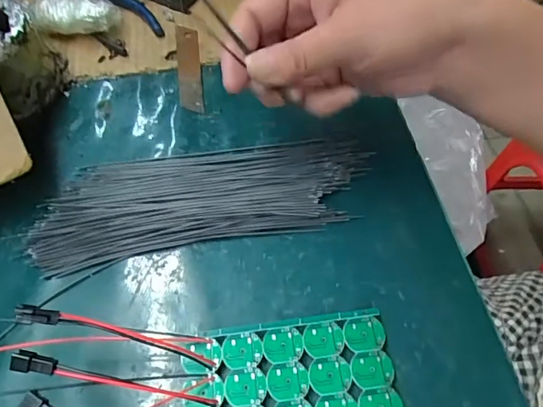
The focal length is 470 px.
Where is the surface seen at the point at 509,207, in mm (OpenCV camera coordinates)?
(571, 11, 1124)

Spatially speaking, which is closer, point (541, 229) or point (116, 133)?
point (116, 133)

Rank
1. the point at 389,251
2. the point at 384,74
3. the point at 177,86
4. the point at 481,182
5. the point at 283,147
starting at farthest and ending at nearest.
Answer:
1. the point at 481,182
2. the point at 177,86
3. the point at 283,147
4. the point at 389,251
5. the point at 384,74

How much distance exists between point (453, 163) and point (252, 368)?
47.9 cm

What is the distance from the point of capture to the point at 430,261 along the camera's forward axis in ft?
0.935

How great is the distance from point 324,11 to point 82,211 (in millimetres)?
196

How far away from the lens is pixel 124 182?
0.321m

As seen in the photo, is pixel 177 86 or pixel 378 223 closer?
pixel 378 223

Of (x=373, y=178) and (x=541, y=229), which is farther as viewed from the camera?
(x=541, y=229)

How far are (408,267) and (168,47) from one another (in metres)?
0.259

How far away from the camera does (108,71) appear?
0.381 meters

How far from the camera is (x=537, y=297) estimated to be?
0.393m

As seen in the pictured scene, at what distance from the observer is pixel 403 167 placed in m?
0.315

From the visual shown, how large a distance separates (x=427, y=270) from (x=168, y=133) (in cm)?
20.3

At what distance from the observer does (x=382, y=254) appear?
0.289m

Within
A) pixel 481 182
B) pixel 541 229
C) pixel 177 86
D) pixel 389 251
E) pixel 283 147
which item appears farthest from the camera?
pixel 541 229

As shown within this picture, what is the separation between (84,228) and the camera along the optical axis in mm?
302

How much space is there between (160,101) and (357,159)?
158 millimetres

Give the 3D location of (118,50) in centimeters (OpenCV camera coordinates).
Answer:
(-12.5, -12.5, 38.5)

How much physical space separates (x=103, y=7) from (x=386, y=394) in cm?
34.6

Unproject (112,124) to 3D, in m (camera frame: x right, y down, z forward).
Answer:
(-0.119, -0.059, 0.351)

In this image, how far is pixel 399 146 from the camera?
12.80 inches

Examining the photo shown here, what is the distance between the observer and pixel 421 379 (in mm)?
250
